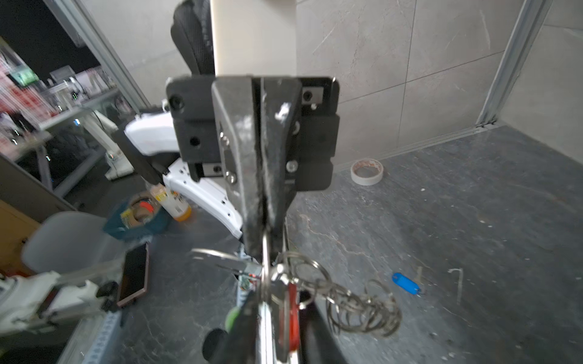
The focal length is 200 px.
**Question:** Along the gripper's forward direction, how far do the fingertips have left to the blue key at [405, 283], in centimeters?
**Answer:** The blue key at [405, 283] is 21.2 centimeters ahead.

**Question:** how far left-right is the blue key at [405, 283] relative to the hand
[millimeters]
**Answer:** Just about 256 millimeters to the right.

